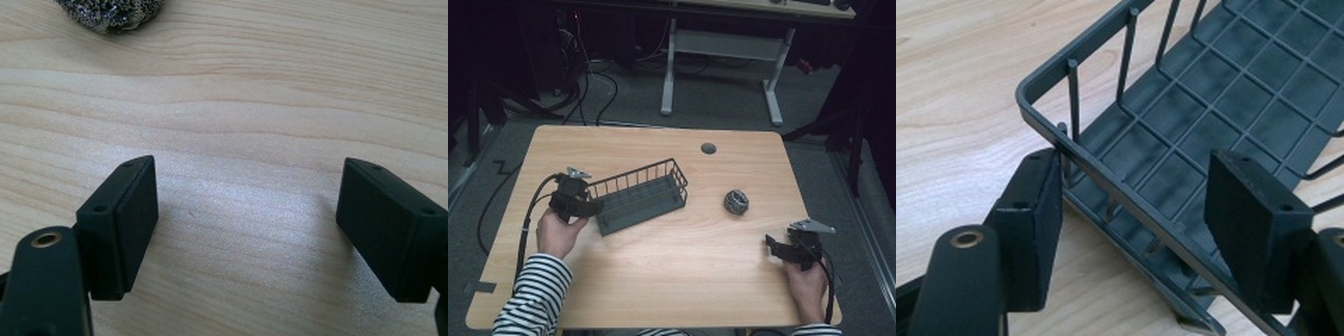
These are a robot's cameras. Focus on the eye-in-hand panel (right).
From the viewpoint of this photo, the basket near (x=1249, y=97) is 0.20 m away.
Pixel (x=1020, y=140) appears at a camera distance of 0.20 m.
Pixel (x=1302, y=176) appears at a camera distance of 0.19 m.
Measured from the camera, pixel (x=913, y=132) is 0.20 m away.
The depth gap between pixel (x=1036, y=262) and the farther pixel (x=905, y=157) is 0.12 m.
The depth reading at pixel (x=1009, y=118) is 0.21 m.
